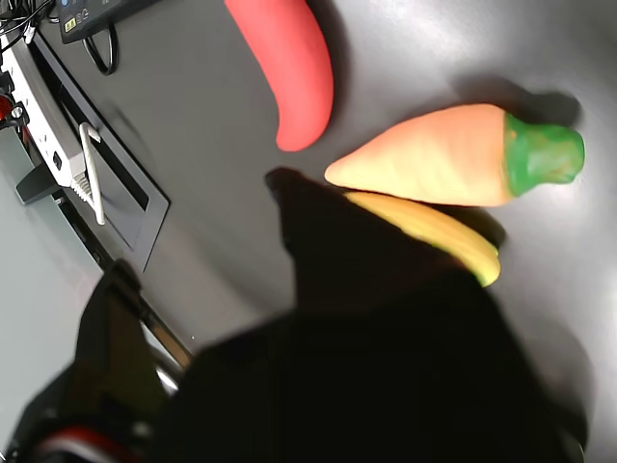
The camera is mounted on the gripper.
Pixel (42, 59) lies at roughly 0.399 metres from the camera.
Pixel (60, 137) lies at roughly 0.406 metres from the camera.
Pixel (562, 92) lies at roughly 0.149 metres from the camera.
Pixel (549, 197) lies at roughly 0.178 metres from the camera.
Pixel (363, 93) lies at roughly 0.212 metres from the camera.
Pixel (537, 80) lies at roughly 0.154 metres from the camera.
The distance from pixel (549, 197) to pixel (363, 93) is 0.113 metres.
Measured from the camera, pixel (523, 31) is 0.145 metres away.
